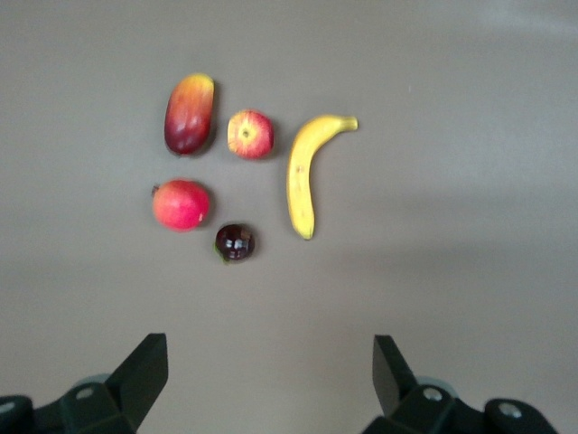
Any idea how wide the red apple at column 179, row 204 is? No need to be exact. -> 3 inches
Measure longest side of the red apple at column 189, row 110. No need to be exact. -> 4 inches
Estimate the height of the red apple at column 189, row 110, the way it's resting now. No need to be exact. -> 2 inches
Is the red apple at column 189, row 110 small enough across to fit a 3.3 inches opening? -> yes
